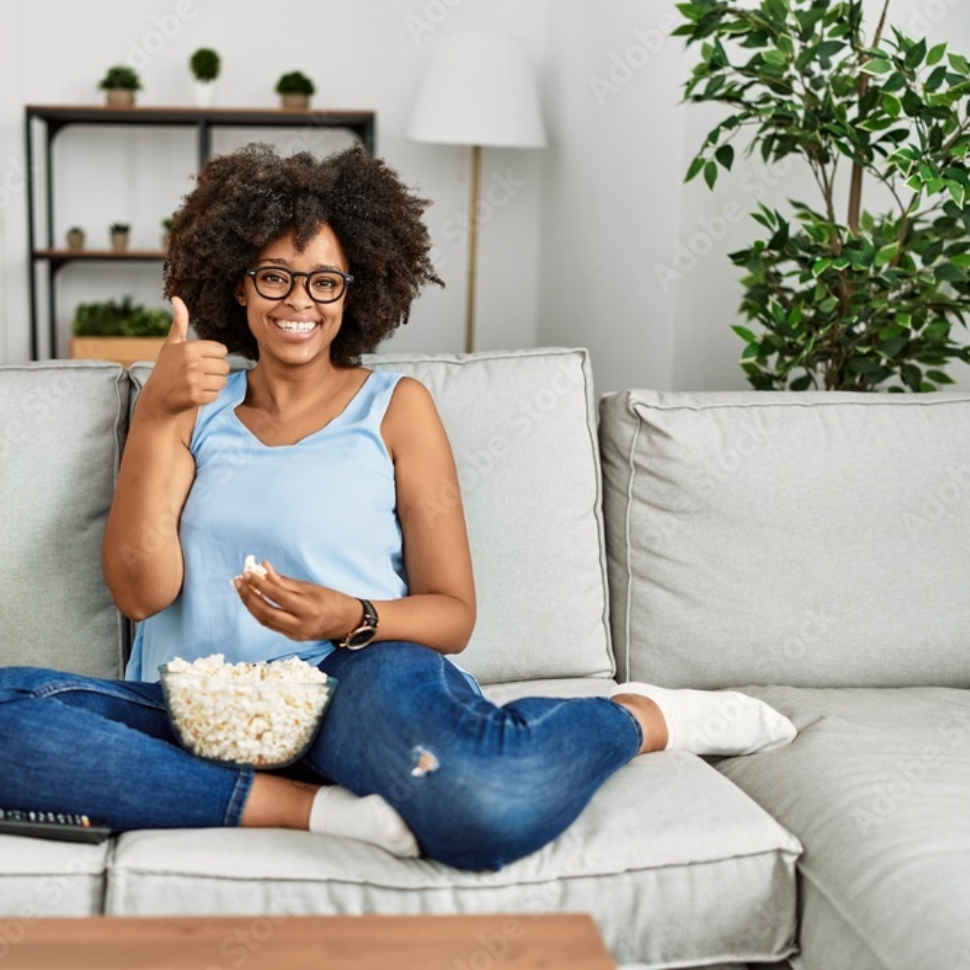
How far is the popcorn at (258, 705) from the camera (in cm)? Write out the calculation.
Opposite edges: (159, 680), (336, 685)
Real span ≈ 17.2 cm
Span in the image = √((336 − 159)² + (685 − 680)²) = 177 px
Focal length ≈ 1240 px
Distance from the camera = focal length × real span / span in the image = 1240 × 17.2 / 177 = 120.5 cm
